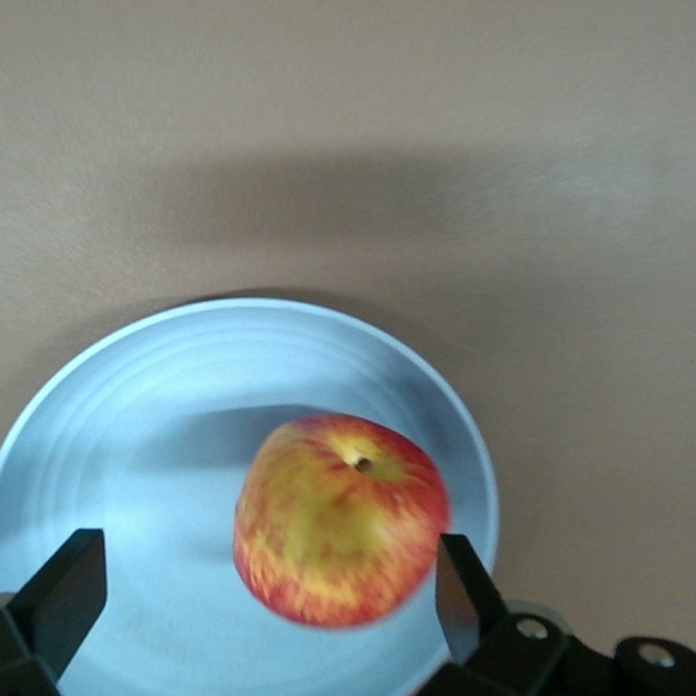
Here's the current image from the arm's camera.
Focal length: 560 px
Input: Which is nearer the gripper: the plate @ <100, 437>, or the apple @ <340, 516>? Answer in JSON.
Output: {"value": "apple"}
